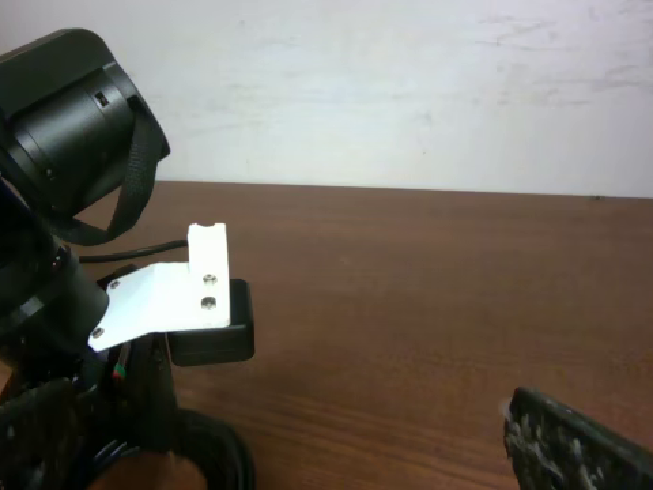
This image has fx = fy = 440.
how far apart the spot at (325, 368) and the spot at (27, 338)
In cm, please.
21.1 cm.
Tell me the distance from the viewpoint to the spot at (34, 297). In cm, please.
18.1 cm.
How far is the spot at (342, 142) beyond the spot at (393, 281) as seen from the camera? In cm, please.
18.4 cm.
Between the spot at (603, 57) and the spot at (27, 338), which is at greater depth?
The spot at (603, 57).
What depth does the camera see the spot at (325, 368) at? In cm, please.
34.0 cm.
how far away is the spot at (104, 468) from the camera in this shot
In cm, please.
26.2 cm.
